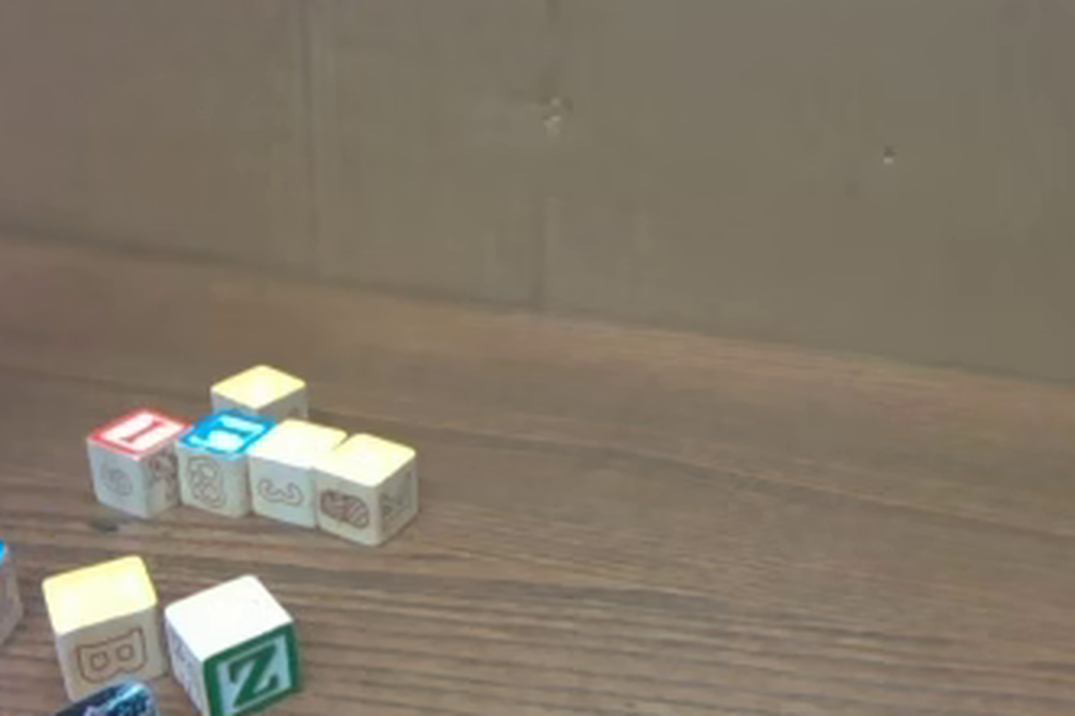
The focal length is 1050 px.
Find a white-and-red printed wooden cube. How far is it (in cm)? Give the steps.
Pixel: (134, 461)
Edge pixels: (130, 512), (139, 412)
Apparent size = sqrt((139 - 130)**2 + (512 - 412)**2) = 100 px
Real size ~ 4.1 cm
Distance from the camera = focal length * real size / apparent size = 1050 * 4.1 / 100 = 43.0 cm
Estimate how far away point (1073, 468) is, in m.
0.526
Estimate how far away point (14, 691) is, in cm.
33.6
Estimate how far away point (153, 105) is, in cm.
64.3
